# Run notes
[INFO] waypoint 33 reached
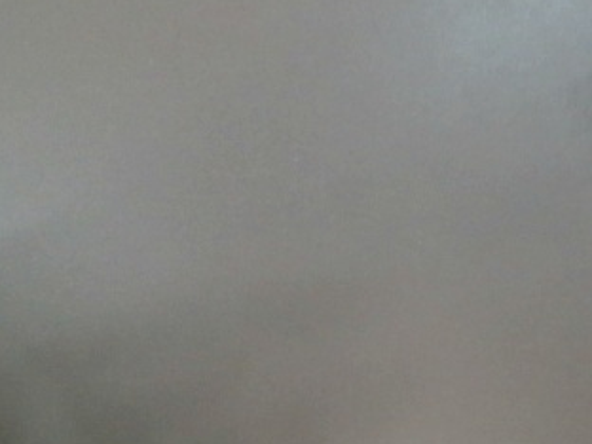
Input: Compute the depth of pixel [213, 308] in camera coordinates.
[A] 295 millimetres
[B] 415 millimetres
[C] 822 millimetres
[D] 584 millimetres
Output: [D]
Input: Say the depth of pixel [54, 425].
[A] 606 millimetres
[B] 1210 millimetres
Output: [A]
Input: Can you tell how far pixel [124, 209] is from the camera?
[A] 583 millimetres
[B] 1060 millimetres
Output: [A]
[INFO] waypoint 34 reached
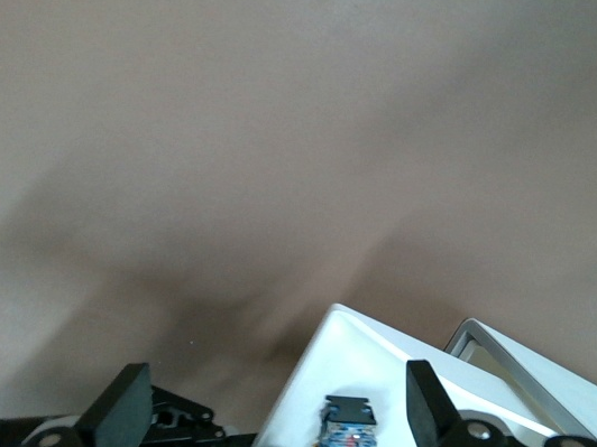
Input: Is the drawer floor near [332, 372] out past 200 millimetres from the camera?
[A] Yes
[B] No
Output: [A]
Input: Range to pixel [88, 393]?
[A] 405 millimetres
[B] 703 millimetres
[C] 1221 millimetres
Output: [A]
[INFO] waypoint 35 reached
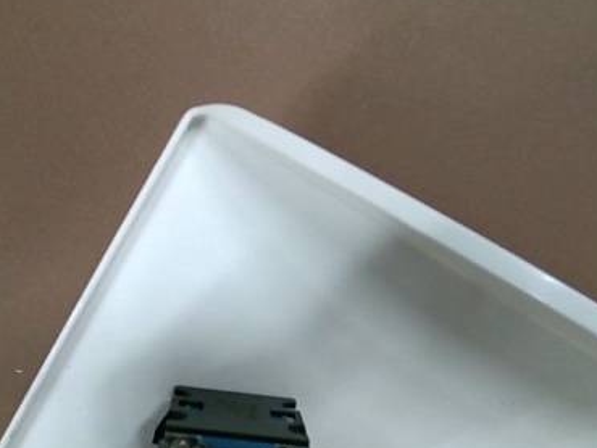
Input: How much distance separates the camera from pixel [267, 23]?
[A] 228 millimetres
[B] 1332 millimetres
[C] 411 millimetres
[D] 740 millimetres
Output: [A]
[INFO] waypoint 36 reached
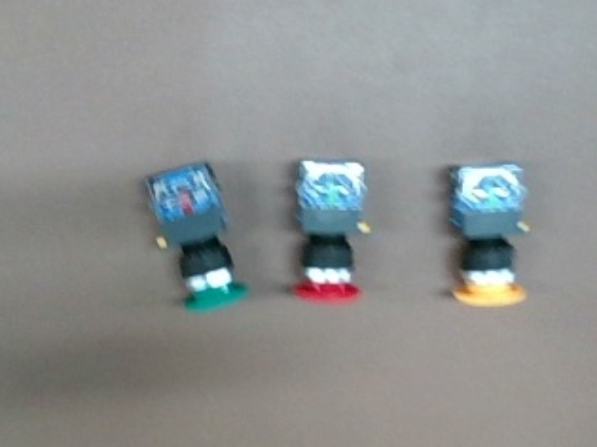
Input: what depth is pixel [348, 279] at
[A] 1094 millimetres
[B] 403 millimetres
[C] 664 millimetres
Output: [B]
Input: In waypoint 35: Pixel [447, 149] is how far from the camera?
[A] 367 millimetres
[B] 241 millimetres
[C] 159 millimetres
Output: [B]
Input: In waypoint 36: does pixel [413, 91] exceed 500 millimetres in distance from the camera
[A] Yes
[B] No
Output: [B]
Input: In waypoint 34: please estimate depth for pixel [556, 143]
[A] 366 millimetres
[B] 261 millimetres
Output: [A]
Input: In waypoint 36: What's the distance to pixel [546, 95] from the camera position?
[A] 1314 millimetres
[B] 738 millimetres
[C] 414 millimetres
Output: [C]
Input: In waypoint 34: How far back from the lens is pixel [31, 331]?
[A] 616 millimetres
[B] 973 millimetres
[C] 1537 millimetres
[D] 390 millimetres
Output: [D]
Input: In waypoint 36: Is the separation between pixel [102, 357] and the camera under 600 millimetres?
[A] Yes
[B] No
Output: [A]
